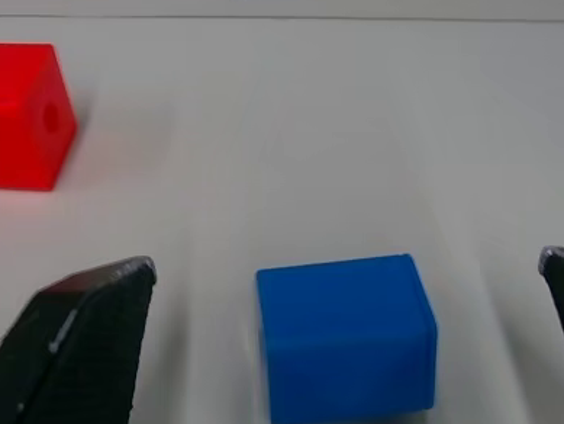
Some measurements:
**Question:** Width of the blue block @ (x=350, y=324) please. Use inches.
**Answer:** About 1.2 inches.

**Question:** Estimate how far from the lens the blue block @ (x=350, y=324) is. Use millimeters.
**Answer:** 99 millimeters from the camera.

